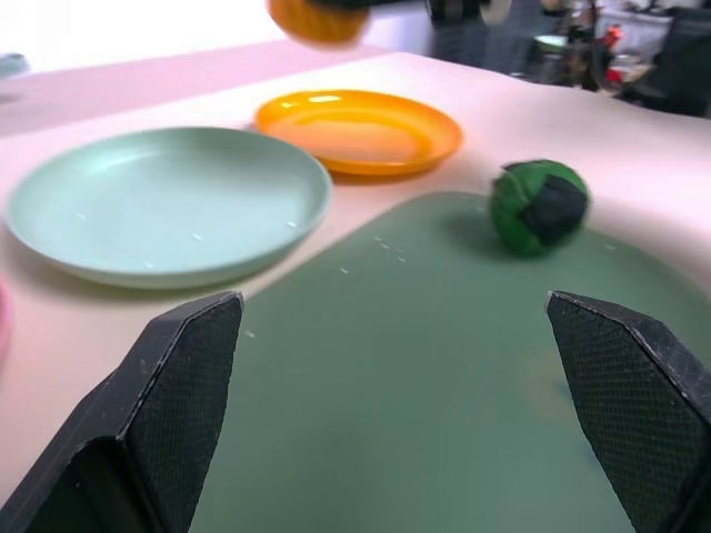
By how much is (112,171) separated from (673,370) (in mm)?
360

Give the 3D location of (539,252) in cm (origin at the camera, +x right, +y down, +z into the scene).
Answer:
(11.9, -1.0, 28.4)

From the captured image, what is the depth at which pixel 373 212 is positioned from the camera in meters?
0.32

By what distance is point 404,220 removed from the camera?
0.31 m

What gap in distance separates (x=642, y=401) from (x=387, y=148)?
14.81 inches

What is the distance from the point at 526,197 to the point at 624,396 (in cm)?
20.0

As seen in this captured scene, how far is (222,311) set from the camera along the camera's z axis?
0.291 feet

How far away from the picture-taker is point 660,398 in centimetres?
6.4

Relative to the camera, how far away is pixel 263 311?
0.23 metres

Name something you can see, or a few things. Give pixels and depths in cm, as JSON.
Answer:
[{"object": "patchy green ball", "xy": [541, 207], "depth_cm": 25.1}]

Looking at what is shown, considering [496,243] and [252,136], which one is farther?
[252,136]

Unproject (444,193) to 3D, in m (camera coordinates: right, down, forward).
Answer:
(0.070, -0.059, 0.347)

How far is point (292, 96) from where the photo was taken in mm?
468

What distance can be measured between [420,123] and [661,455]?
441 millimetres

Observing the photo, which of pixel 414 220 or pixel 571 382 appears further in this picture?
pixel 414 220

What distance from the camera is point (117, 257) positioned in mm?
251

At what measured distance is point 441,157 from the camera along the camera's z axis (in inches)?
14.99
